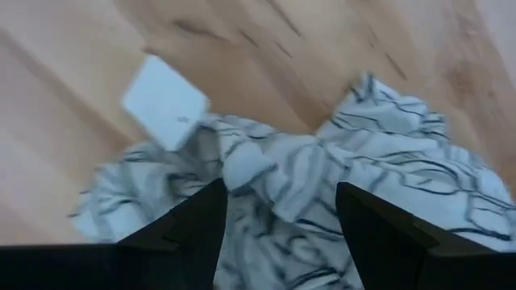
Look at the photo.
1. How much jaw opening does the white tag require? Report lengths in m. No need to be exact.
0.03 m
